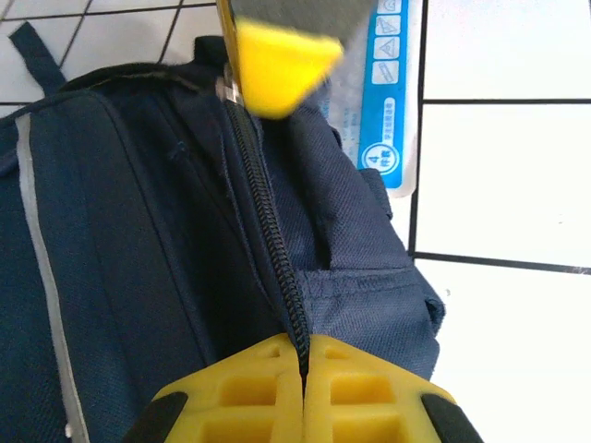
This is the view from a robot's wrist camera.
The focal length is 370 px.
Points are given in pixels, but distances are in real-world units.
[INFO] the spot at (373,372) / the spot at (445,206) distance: 153 mm
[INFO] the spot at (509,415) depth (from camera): 164 mm
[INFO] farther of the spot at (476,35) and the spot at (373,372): the spot at (476,35)
